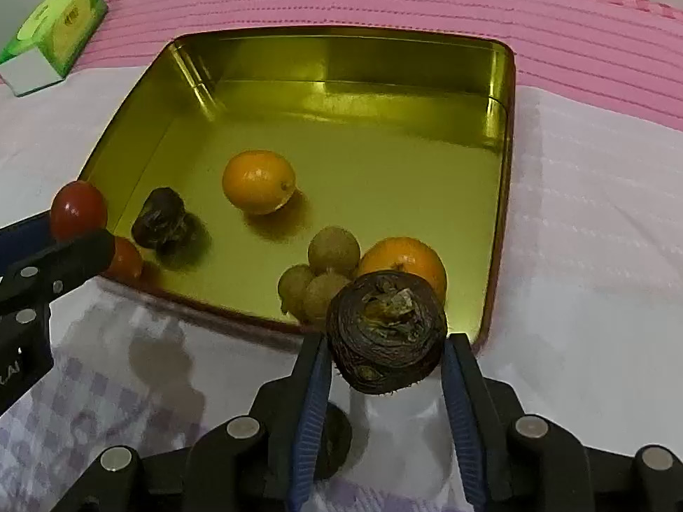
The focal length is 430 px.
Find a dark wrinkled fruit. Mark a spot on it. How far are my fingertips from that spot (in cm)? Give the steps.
Where the fingertips would meet: pixel (388, 356), depth ≈ 12.9 cm
Dark wrinkled fruit: pixel (385, 324), depth ≈ 11.2 cm
Ahead = object depth - fingertip depth = 11.2 - 12.9 = -1.7 cm
Right of the fingertips ≈ -0.1 cm
Down from the fingertips ≈ -1.4 cm
Distance = sqrt(ahead^2 + right^2 + down^2) = sqrt((-1.7)^2 + (-0.1)^2 + (-1.4)^2) = 2.2 cm
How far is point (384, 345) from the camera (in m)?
0.11
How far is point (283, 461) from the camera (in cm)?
7.1
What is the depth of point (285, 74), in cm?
28.4
